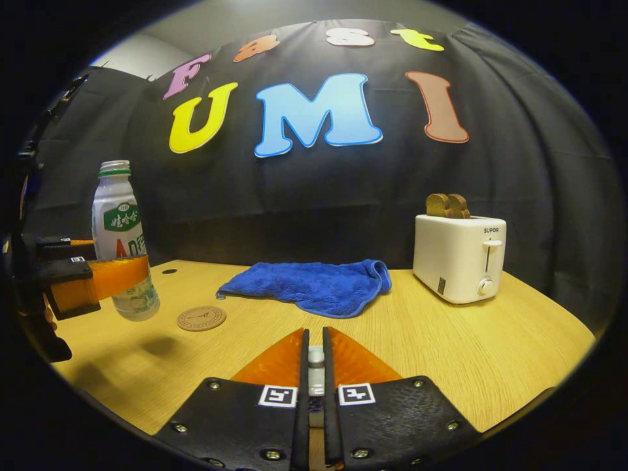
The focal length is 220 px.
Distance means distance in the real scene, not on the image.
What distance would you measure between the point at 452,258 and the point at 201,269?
0.67m

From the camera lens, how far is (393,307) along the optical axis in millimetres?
319

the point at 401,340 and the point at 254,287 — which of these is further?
the point at 254,287

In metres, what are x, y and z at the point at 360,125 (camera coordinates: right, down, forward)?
(0.134, -0.352, 0.503)

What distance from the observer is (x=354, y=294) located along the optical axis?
0.36 m

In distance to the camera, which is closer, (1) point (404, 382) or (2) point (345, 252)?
(1) point (404, 382)

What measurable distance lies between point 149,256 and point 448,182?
1.09m

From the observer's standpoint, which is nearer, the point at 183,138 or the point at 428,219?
the point at 428,219

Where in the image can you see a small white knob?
(316,358)

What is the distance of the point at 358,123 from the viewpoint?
0.50 metres

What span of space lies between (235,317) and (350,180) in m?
0.46

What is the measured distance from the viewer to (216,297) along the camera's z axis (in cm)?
38.6

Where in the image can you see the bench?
(477, 347)

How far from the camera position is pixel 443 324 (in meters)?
0.23

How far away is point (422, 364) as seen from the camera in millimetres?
160

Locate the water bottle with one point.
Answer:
(119, 222)

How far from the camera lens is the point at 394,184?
51.8 cm

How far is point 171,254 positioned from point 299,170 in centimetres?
58.7

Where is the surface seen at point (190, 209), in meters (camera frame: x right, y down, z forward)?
(-0.424, -0.104, 0.624)

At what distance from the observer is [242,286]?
413 mm
